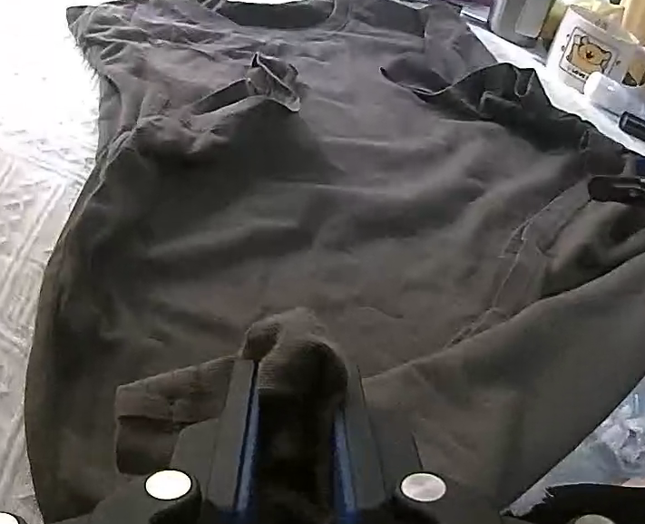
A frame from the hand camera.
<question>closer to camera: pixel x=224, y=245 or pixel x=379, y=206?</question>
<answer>Pixel x=224, y=245</answer>
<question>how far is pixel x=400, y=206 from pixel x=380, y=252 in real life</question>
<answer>About 3.8 cm</answer>
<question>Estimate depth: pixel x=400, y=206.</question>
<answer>About 30.8 cm</answer>
